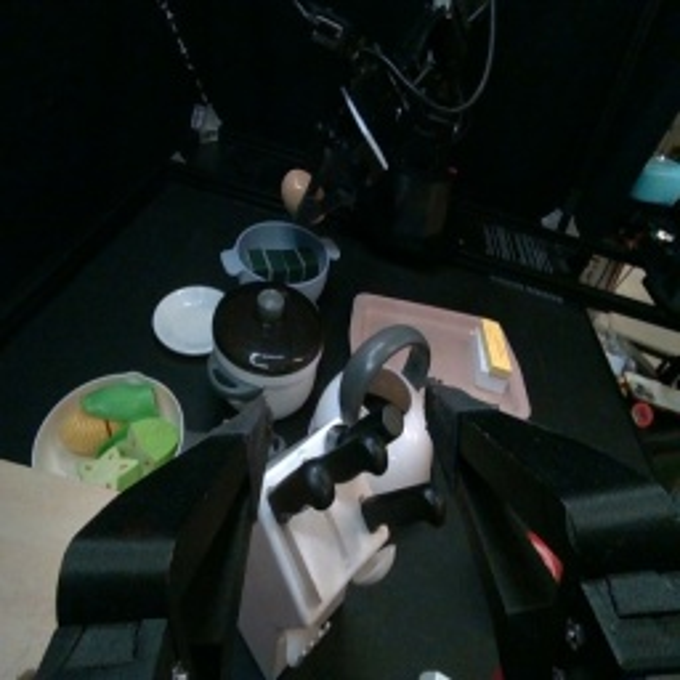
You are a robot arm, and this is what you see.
point 102,569 depth estimate: 0.059 meters
point 598,269 depth estimate: 0.848 meters
point 418,243 depth estimate: 0.727 meters
point 365,99 depth estimate: 0.506 meters
point 112,418 depth estimate: 0.391 meters
point 86,436 depth estimate: 0.382 meters
estimated depth of point 235,354: 0.419 meters
